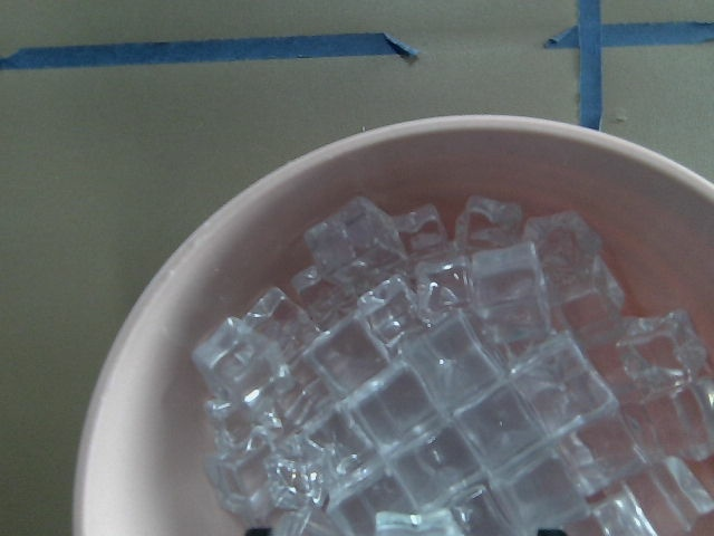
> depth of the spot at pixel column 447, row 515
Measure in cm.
About 16.0 centimetres
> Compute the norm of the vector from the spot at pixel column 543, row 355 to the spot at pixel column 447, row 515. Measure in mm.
About 58 millimetres
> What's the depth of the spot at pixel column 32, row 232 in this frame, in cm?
About 23.8 centimetres
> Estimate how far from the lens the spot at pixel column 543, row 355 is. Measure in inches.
About 6.4 inches
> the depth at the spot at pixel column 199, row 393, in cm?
About 17.1 centimetres
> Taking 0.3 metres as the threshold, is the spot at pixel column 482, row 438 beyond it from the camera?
No
